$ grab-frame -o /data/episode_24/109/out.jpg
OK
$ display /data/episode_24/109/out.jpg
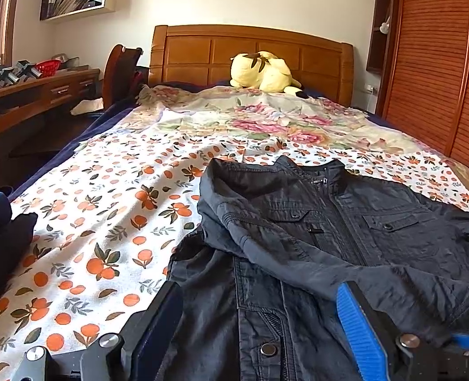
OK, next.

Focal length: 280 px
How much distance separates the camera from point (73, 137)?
Somewhere near 107 cm.

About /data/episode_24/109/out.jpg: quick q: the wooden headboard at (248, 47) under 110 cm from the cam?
No

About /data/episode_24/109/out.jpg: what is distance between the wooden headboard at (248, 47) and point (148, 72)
Straight line: 68 cm.

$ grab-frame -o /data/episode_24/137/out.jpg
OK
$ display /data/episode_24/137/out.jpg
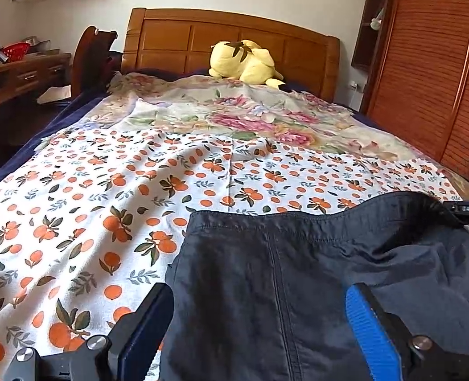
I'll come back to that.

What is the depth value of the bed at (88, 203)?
Roughly 38 cm from the viewpoint.

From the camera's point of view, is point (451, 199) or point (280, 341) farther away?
point (451, 199)

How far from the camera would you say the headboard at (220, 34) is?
About 151 cm from the camera.

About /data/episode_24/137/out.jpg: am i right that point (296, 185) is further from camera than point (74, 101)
No

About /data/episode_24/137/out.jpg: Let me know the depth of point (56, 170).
That's 46 cm.

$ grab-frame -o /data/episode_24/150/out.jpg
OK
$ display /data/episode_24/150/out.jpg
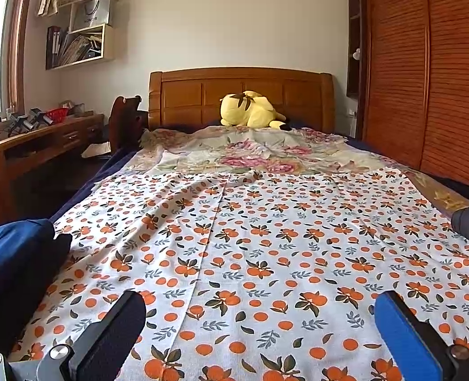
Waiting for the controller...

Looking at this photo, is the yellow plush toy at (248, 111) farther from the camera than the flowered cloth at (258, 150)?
Yes

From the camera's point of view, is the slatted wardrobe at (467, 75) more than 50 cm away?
Yes

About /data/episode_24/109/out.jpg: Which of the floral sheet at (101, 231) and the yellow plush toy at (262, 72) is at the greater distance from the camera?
Farther: the yellow plush toy

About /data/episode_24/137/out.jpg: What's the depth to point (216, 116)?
Estimated at 95 cm.

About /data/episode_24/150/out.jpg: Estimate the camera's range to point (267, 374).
Approximately 25 cm.

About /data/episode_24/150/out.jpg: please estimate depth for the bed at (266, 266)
Looks like 48 cm.

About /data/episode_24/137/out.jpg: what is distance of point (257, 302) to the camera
Roughly 22 cm from the viewpoint.

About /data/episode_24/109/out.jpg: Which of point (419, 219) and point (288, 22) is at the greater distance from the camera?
I think point (288, 22).

